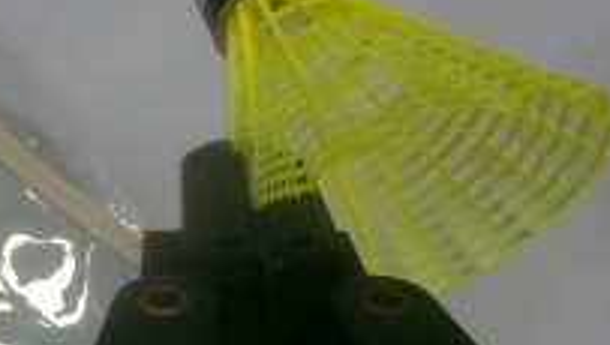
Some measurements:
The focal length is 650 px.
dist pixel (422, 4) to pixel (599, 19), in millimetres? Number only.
147
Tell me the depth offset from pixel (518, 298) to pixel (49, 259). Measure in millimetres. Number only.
-109
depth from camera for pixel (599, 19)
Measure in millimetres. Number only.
535
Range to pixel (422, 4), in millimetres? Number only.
478
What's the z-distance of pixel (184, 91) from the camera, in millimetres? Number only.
389
